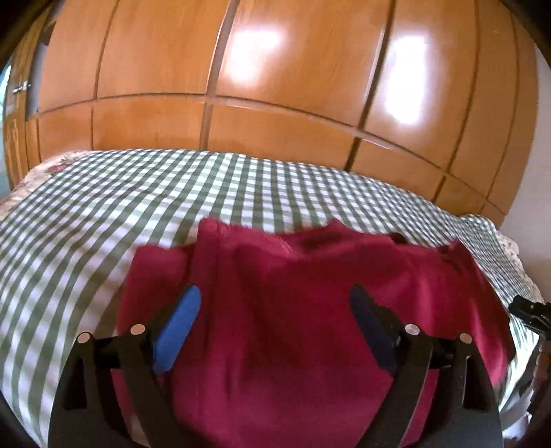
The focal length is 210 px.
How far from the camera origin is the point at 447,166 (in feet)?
1.79

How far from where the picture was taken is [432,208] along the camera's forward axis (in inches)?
19.30

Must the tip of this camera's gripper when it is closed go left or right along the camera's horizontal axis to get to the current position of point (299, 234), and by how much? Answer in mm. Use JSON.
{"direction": "right", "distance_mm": 28}

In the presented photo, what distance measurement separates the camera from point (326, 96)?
1.415 ft

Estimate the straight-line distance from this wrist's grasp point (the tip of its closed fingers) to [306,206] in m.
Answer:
0.23

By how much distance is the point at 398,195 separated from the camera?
1.636ft

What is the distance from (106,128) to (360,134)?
70.2 centimetres

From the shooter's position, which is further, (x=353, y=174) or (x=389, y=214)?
(x=353, y=174)

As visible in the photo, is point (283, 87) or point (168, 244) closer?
point (168, 244)

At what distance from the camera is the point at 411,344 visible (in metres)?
0.06

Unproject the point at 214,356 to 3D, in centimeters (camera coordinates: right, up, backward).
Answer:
(-3.7, -7.6, -11.1)

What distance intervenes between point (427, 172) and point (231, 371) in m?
0.75

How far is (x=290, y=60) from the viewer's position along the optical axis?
37.4cm

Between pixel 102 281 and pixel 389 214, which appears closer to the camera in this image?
pixel 102 281

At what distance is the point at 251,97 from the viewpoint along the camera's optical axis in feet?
1.39

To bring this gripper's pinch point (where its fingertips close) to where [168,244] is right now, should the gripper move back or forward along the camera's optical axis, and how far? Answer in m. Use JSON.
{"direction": "forward", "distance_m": 0.076}

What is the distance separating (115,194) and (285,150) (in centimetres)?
40.0

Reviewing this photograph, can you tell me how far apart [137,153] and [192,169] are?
6.76 inches

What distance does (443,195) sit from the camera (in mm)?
620

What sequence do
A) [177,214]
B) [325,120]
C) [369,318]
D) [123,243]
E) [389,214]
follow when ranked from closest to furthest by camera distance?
[369,318] → [123,243] → [177,214] → [389,214] → [325,120]

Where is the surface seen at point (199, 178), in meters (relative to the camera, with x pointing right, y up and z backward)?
(-0.129, 0.089, -0.336)

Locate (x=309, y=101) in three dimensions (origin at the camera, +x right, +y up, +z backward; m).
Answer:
(0.079, 0.309, -0.439)

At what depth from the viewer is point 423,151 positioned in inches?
20.32

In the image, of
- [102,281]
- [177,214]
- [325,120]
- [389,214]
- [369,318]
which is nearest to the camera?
[369,318]

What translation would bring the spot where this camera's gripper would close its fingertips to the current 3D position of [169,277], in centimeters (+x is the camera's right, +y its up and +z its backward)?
(-8.5, -0.2, -2.5)

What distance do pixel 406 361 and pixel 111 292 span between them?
0.21 meters

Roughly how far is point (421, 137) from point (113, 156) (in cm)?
82.0
